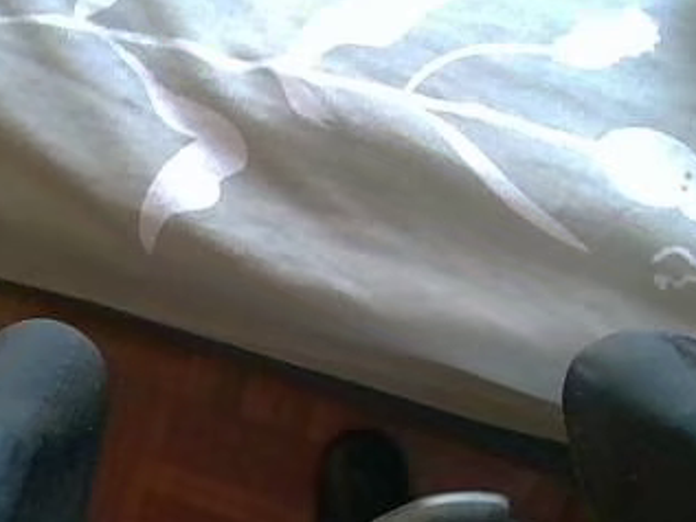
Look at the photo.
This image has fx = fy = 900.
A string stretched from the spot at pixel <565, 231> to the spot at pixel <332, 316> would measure 7.3 cm.
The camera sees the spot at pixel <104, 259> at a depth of 28.2 cm.
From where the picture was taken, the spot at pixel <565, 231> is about 24.9 cm away.
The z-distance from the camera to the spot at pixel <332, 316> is 27.0 cm.
